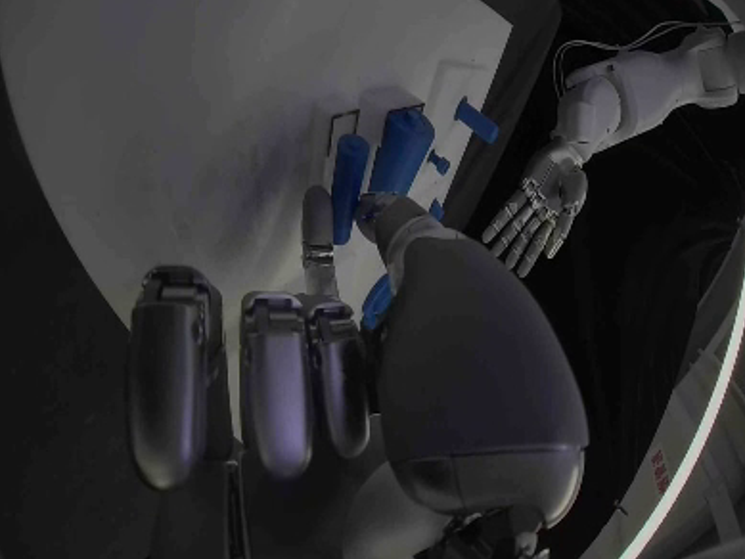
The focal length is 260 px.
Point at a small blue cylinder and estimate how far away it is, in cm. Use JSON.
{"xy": [408, 134], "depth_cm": 13.2}
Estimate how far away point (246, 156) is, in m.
0.100
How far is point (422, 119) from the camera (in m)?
0.143
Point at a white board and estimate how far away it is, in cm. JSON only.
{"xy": [169, 75], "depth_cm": 5.9}
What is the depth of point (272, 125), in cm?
10.3
